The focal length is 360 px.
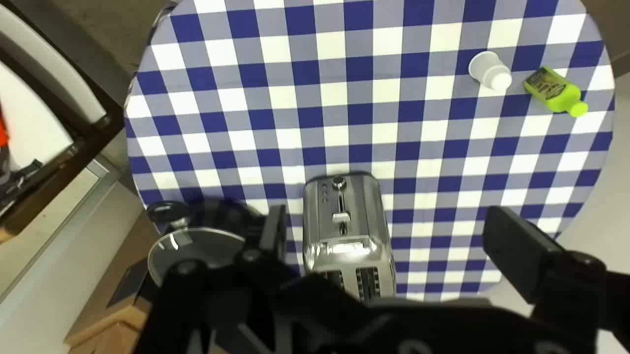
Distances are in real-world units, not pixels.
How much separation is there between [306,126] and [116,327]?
0.836 metres

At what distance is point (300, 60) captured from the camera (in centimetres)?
57.8

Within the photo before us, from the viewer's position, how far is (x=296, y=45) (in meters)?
0.565

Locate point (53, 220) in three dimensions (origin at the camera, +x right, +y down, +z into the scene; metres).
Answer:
(-1.008, 0.164, 1.396)

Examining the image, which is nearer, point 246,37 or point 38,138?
point 246,37

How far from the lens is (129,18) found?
1219 millimetres

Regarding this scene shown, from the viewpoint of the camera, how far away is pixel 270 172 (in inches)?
28.21

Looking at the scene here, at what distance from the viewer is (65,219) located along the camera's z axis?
1.413 meters

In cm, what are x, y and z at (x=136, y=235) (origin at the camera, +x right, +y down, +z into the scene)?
(-70.1, 22.6, 141.6)

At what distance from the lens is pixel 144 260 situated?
1140mm

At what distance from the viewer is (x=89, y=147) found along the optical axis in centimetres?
95.8

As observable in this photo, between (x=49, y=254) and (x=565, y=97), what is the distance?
153.0cm

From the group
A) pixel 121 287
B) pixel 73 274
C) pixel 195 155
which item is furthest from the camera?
pixel 73 274

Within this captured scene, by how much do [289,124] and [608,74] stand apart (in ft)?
1.705

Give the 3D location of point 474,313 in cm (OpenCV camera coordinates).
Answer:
(4.2, 3.6, 9.5)

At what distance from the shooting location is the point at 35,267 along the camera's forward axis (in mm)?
1219

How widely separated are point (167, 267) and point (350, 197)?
1.344ft

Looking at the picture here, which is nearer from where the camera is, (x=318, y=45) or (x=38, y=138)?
(x=318, y=45)

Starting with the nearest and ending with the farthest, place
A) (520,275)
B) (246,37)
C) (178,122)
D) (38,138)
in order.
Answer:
(520,275), (246,37), (178,122), (38,138)

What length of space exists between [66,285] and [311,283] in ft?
4.772

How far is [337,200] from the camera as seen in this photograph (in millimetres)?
640

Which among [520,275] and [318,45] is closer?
[520,275]

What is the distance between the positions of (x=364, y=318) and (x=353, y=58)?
540 millimetres
